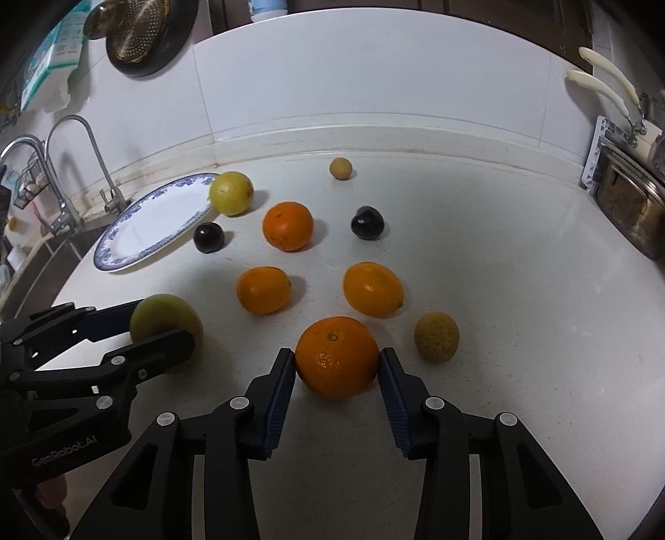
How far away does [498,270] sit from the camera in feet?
0.582

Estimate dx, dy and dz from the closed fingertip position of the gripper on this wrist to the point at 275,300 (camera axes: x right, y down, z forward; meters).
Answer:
(-0.038, -0.028, 0.025)

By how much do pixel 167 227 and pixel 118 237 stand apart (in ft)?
0.357

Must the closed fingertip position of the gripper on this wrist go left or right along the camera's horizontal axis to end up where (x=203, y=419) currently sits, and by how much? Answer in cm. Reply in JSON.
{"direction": "left", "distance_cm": 4.5}

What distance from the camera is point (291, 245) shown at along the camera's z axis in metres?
0.193

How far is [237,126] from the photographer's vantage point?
1.144ft

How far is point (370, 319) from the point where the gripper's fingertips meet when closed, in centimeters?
3.9

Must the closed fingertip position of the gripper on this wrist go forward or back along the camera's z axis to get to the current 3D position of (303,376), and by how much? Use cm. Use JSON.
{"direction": "back", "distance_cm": 1.9}

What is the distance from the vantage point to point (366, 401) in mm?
124

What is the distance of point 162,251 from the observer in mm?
229

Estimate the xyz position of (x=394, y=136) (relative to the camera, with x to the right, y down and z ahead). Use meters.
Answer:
(0.089, -0.228, 0.334)

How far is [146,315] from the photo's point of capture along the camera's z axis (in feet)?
0.372

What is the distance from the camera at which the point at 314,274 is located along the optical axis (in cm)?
18.7

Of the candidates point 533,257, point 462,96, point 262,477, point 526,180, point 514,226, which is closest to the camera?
point 262,477

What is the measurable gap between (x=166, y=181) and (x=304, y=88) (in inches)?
12.53

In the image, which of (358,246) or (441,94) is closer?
(358,246)

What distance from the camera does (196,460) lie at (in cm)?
10.0

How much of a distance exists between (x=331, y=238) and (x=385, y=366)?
0.448 ft

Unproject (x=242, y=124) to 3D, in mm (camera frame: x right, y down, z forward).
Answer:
(-157, -270, 346)

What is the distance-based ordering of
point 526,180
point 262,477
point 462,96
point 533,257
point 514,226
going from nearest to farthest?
1. point 262,477
2. point 533,257
3. point 514,226
4. point 462,96
5. point 526,180

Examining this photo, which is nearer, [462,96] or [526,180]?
[462,96]

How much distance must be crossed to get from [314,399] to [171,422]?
7.9cm

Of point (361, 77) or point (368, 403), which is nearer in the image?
point (368, 403)

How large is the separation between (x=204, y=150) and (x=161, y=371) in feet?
1.360

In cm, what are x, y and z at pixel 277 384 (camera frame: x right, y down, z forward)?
(-2.2, 3.6, 8.9)

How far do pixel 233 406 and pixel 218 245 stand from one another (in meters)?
0.177

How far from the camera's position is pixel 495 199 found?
25.2cm
